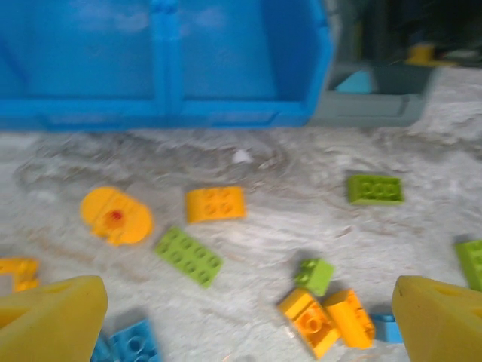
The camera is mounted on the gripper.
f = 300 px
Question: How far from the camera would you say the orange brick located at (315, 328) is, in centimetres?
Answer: 28.4 centimetres.

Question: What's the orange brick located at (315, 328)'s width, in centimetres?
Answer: My estimate is 3.2 centimetres.

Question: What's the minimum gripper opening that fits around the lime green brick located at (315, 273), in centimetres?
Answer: My estimate is 3.4 centimetres.

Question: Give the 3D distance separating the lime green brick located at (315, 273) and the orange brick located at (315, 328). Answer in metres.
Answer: Close to 0.053 metres.

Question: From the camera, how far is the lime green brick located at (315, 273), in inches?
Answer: It's about 11.3 inches away.

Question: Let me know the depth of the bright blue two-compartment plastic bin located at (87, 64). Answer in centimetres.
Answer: It's 32.7 centimetres away.

